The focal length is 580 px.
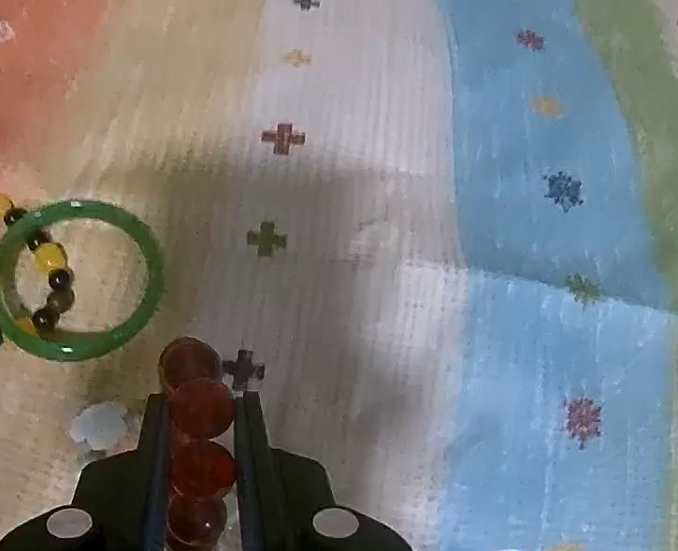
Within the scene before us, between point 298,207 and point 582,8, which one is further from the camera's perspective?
point 582,8

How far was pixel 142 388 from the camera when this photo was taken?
20.2cm

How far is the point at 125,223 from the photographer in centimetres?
23.0

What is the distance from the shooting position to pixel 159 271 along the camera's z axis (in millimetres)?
223

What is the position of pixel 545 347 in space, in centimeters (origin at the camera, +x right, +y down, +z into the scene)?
(8.9, 2.9, 23.2)

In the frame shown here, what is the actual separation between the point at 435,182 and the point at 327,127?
0.188 ft

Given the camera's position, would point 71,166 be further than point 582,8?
No

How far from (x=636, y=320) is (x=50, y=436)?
0.846 feet

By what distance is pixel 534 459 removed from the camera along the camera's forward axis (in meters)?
0.212

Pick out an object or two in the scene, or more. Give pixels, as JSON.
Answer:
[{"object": "red bead bracelet", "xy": [200, 415]}]

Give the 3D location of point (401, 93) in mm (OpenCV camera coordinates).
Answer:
(35, -94, 289)

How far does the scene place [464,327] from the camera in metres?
0.230

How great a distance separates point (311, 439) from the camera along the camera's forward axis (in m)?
0.204

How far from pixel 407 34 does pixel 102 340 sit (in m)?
0.238

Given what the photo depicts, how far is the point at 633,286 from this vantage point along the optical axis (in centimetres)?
25.6

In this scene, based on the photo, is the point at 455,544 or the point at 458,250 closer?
the point at 455,544

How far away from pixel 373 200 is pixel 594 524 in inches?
6.64

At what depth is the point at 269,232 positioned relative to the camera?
0.781ft
